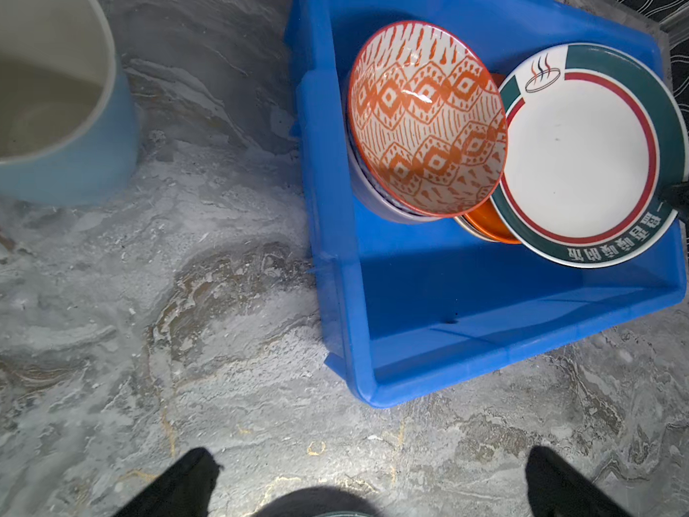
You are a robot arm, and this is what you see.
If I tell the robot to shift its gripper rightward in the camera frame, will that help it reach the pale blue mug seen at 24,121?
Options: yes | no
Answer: no
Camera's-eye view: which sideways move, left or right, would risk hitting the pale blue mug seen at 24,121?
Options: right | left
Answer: left
